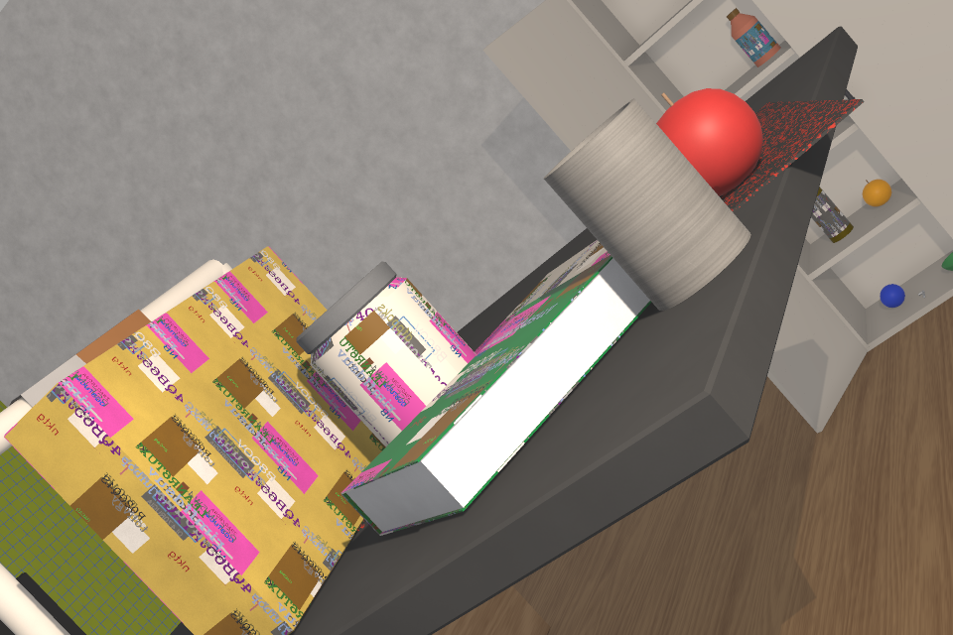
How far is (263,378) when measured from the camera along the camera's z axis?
801 millimetres

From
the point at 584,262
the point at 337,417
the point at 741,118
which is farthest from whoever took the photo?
the point at 584,262

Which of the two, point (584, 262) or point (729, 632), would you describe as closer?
point (584, 262)

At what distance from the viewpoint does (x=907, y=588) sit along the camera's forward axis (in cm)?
180.6

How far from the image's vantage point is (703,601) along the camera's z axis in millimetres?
2291

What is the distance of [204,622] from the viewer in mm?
666

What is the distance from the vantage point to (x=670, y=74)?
9.385 feet

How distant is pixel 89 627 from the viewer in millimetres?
4588

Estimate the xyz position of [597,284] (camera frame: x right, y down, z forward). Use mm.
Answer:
(68, -19, 663)

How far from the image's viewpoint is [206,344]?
774 millimetres

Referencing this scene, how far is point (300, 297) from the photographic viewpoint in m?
0.919

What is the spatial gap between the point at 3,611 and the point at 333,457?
251 mm

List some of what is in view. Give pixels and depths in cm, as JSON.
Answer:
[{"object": "jar", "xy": [384, 351], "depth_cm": 76.2}, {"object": "mug", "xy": [648, 206], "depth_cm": 61.2}]

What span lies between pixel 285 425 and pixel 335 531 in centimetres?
8.3

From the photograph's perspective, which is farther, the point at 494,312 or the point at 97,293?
the point at 97,293

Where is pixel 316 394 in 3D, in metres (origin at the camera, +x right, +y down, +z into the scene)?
(-0.115, 0.055, 0.841)

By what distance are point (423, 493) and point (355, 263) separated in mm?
3638

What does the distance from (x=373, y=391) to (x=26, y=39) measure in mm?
3977
